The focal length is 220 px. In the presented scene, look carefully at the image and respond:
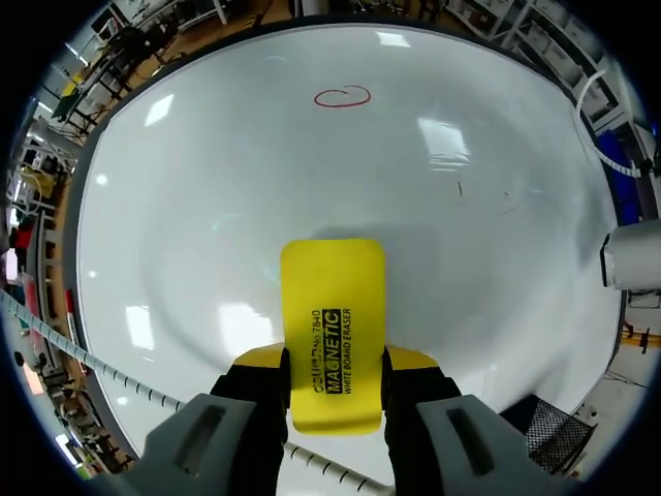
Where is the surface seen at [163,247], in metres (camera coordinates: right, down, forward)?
(-0.132, -0.004, 0.129)

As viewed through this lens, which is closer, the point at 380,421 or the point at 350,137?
the point at 380,421

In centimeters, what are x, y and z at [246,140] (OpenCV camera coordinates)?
(-6.6, -8.3, 13.5)

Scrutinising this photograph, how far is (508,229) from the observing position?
125 millimetres

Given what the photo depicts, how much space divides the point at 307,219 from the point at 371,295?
62 millimetres

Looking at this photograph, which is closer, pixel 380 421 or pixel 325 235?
pixel 380 421

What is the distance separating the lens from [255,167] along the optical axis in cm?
13.2

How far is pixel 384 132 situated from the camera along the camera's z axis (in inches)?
5.23

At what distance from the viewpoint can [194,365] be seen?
0.121 m

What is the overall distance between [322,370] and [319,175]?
110 mm

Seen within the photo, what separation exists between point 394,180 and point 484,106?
0.141m

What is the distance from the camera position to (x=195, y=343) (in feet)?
0.402

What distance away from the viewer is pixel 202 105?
0.140m

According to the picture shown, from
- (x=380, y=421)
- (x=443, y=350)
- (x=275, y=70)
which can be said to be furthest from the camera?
(x=275, y=70)

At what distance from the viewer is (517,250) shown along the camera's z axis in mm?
124

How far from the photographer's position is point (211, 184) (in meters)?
0.132

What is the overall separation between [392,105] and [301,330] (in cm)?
16.4
